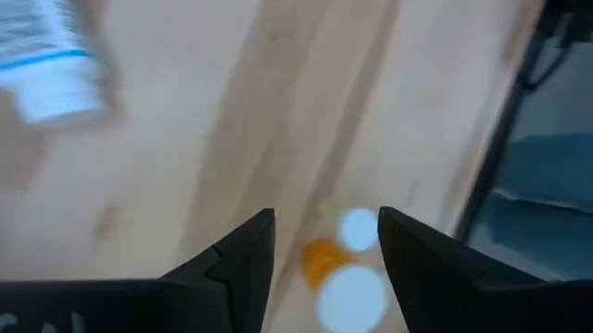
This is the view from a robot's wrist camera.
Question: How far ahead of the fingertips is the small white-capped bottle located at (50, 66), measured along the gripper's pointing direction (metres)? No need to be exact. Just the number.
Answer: 0.07

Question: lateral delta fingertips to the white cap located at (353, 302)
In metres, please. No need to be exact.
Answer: 0.02 right

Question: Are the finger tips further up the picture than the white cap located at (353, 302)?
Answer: yes

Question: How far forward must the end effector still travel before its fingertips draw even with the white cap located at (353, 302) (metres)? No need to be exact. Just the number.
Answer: 0.04

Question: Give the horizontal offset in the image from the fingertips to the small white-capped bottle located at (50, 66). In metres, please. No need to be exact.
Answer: 0.14 left

